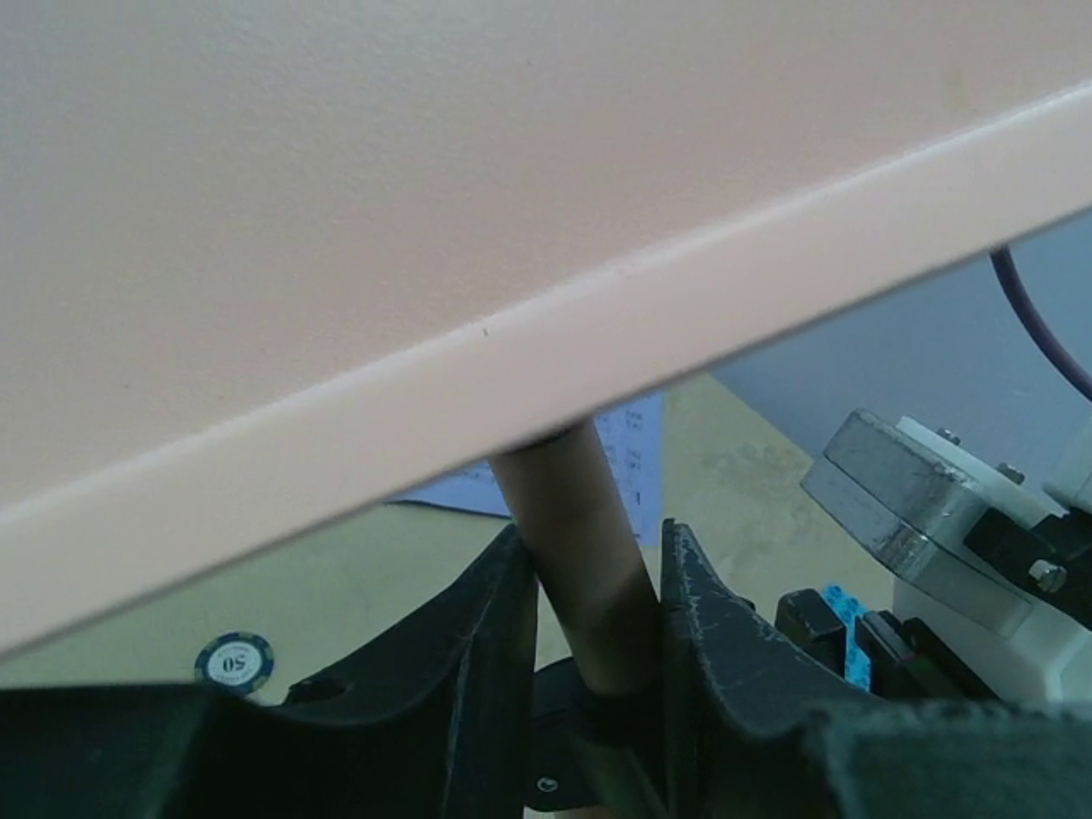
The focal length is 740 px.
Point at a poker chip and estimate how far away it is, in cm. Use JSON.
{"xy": [234, 659], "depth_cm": 41.3}
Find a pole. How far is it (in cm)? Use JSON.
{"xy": [584, 546], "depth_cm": 12.3}
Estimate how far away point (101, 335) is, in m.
0.089
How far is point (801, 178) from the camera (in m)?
0.103
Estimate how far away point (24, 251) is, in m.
0.088
